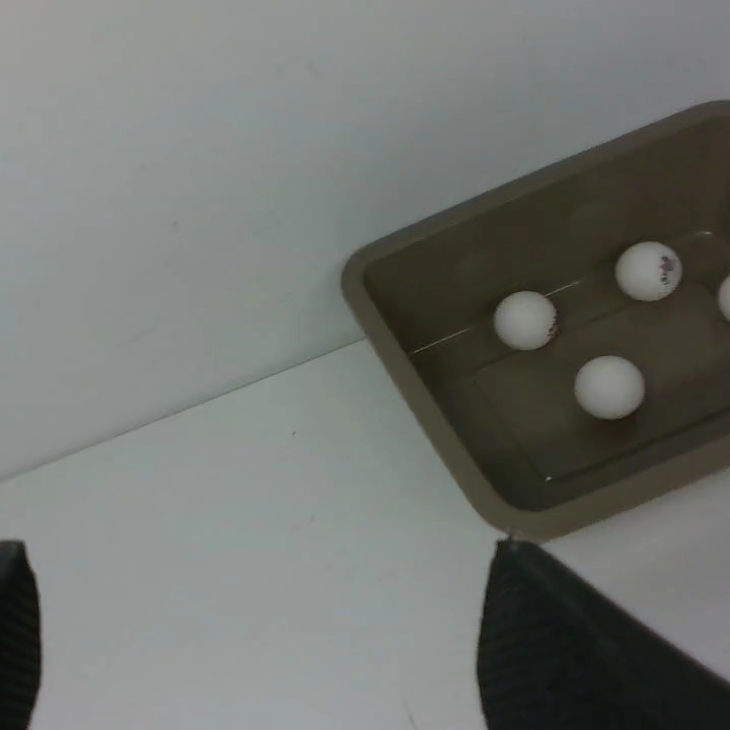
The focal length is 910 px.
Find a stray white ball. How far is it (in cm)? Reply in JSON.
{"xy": [607, 381], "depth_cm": 56.0}
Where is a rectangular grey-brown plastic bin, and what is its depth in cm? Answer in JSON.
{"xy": [716, 184], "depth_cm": 60.8}
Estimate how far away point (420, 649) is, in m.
0.522
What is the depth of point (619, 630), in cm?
9.1
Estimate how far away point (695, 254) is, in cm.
64.2
